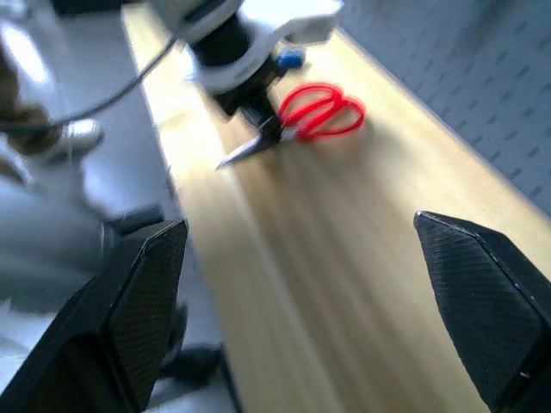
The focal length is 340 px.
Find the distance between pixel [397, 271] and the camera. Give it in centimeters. Its depth is about 25.1 cm.
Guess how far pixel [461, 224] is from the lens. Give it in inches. 3.3 in, roughly.
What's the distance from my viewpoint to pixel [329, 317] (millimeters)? Maybe 229 mm.
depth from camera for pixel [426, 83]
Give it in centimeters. It's 36.8 cm away.
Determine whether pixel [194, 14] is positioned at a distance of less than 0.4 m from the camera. yep
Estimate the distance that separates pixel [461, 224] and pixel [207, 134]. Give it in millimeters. Roughly 291 mm.
